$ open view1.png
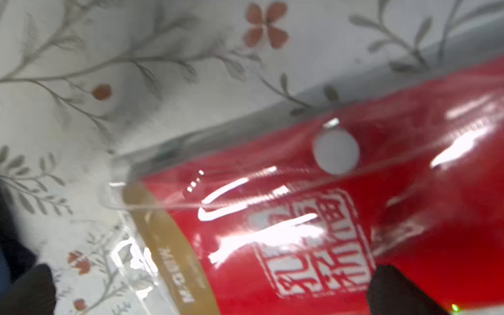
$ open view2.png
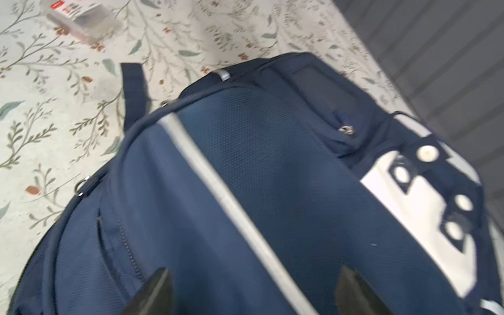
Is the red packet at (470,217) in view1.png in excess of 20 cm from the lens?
no
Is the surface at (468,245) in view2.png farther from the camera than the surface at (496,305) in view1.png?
yes
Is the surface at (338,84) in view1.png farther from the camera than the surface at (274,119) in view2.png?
no
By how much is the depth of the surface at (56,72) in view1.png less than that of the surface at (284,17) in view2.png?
43.7 cm
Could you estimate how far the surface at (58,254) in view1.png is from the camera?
15.0 cm
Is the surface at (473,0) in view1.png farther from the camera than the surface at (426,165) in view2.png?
no
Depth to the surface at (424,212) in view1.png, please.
10.7 cm
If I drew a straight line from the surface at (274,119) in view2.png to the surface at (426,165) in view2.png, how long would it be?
16.5 cm
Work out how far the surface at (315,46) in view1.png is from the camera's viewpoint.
9.7 cm
